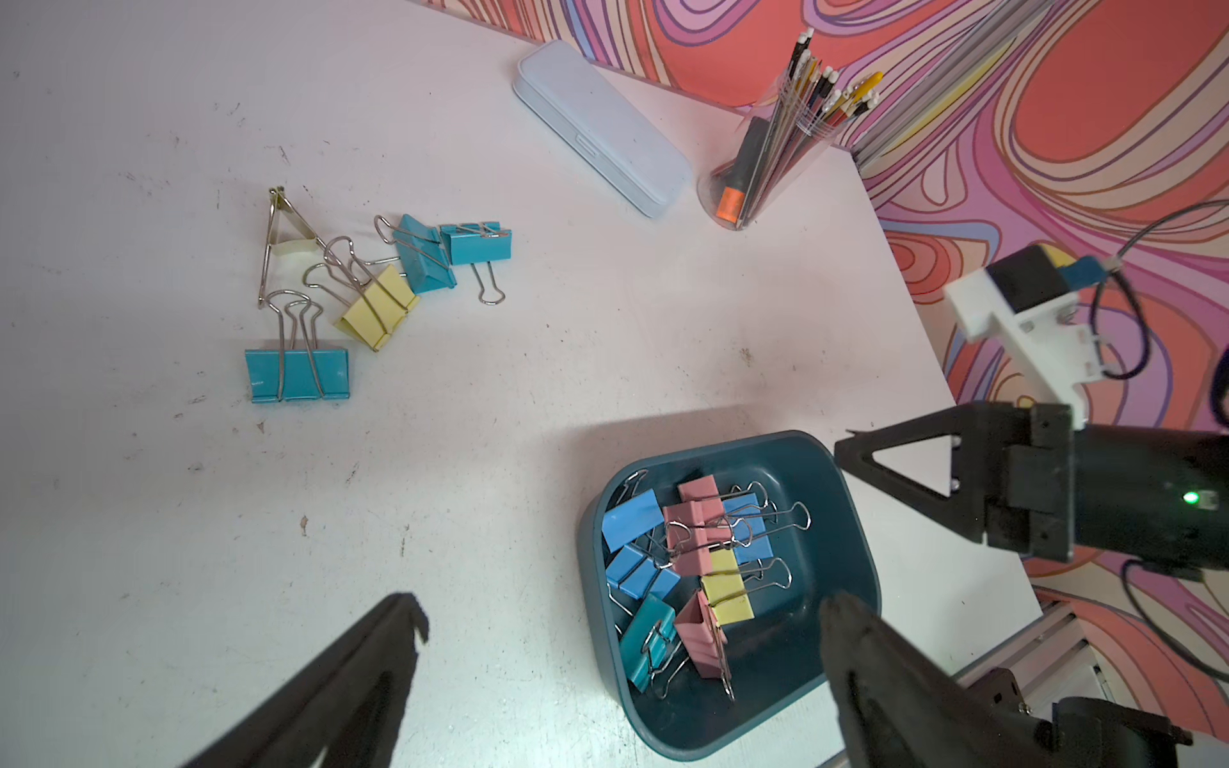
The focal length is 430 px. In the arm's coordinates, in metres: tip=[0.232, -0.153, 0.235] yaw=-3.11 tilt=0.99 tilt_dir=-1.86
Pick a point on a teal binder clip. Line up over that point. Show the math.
Teal binder clip: pixel (288, 374)
Spot straight below the gripper: (465, 605)
Gap right in the image: about -0.126 m
Gap up in the image: about 0.122 m
Image right, in the arm's axes = (cos(yaw), sin(yaw)) = (cos(-3.11), sin(-3.11)) = (-1.000, -0.032)
Image up, in the arm's axes = (-sin(yaw), cos(yaw)) = (0.032, -1.000)
Move = gap right * image right + gap up * image up = -0.126 * (-1.000, -0.032) + 0.122 * (0.032, -1.000) = (0.130, -0.118) m
Goal = tip + move = (0.232, -0.153) + (0.130, -0.118) = (0.362, -0.271) m
Distance to move = sqrt(0.130^2 + (-0.118)^2) = 0.176 m
Lined up before moving (within 0.02 m)? 0.176 >= 0.02, so no
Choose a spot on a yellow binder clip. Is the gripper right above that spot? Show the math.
Yellow binder clip: pixel (373, 315)
Spot straight below the gripper: (465, 605)
Gap right in the image: about -0.090 m
Gap up in the image: about 0.172 m
Image right, in the arm's axes = (cos(yaw), sin(yaw)) = (cos(-3.11), sin(-3.11)) = (-1.000, -0.032)
Image up, in the arm's axes = (-sin(yaw), cos(yaw)) = (0.032, -1.000)
Move = gap right * image right + gap up * image up = -0.090 * (-1.000, -0.032) + 0.172 * (0.032, -1.000) = (0.096, -0.169) m
Goal = tip + move = (0.232, -0.153) + (0.096, -0.169) = (0.328, -0.322) m
Distance to move = sqrt(0.096^2 + (-0.169)^2) = 0.194 m
Lined up (within 0.02 m)? 0.194 >= 0.02, so no
